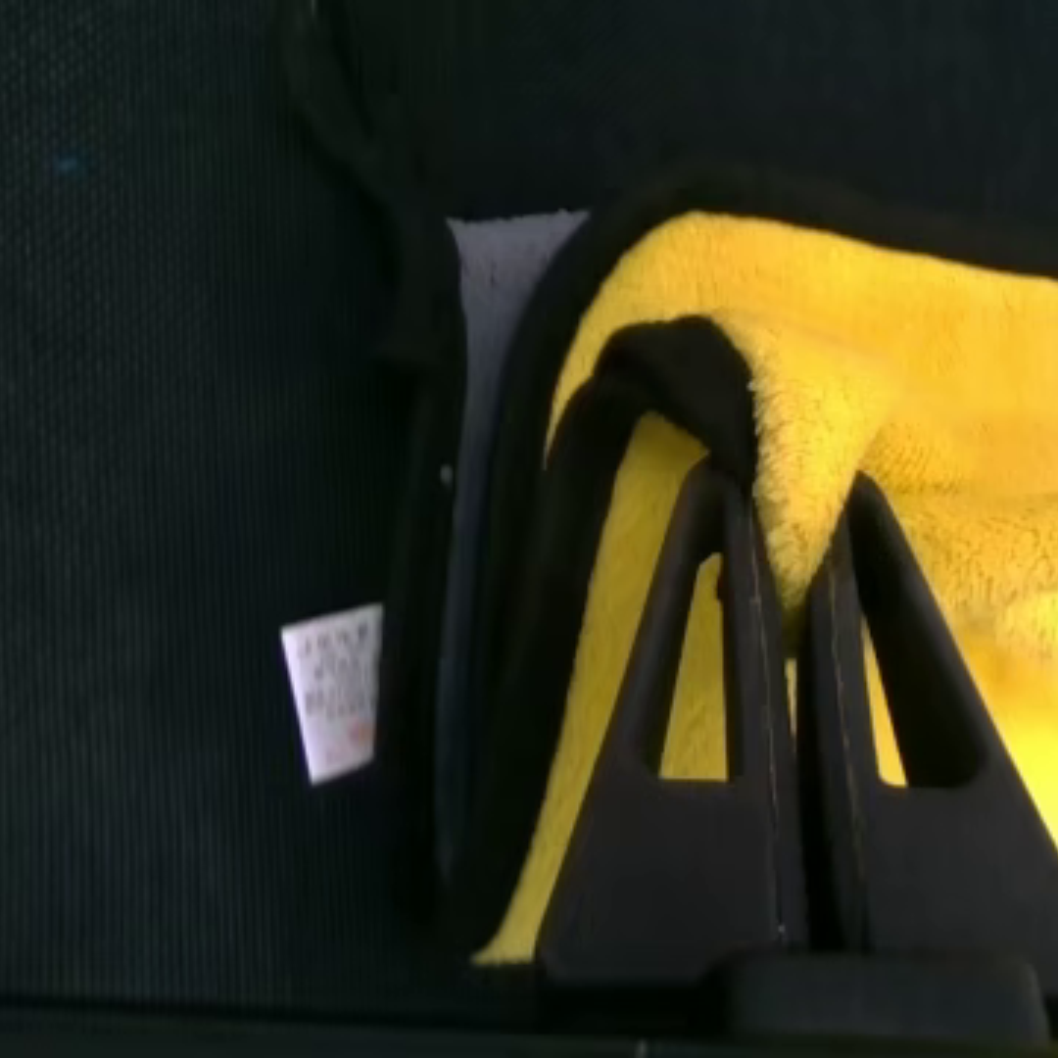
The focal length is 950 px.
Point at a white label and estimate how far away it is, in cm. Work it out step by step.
Position in the image: (336, 692)
Endpoints: (329, 615), (358, 768)
Apparent span = √((358 - 329)² + (768 - 615)²) = 156 px
Physical span ≈ 2.5 cm
Depth = focal length × physical span / apparent span = 950 × 2.5 / 156 = 15.2 cm
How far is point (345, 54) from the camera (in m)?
0.163
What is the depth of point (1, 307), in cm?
14.2
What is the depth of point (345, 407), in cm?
15.8
